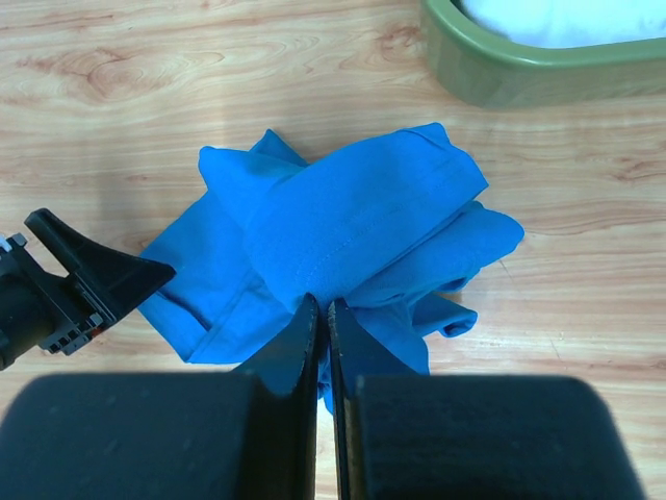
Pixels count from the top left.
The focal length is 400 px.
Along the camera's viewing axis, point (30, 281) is 11.4 inches out.
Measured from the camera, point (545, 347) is 14.0 inches away.
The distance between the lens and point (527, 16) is 9.9 inches.
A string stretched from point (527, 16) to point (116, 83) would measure 15.0 inches.
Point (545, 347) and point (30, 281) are 16.6 inches apart.
